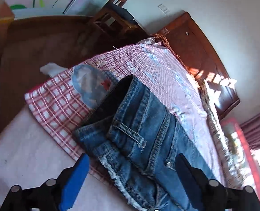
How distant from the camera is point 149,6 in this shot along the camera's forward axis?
1.597m

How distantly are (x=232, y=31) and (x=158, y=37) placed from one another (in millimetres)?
1338

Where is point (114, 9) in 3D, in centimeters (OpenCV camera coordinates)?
(-14.9, -93.7, 107.9)

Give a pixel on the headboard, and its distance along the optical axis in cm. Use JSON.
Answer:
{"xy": [217, 81], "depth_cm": 183.7}

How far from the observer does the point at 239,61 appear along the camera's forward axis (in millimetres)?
1613

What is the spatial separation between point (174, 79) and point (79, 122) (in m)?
0.875

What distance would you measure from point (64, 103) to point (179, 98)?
648 millimetres

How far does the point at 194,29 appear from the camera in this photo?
1576mm

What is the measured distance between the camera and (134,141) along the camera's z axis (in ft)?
0.583

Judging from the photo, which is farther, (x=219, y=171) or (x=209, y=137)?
(x=209, y=137)

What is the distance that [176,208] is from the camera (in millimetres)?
197

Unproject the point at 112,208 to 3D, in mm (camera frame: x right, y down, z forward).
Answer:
(-24, 135, 142)

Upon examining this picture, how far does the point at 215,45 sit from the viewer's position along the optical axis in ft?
5.360

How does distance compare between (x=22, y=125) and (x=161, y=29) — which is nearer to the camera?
(x=22, y=125)

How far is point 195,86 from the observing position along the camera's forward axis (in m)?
1.442

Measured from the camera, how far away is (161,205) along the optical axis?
0.176 m

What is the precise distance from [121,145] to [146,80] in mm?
327

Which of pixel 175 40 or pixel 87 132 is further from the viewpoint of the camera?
pixel 175 40
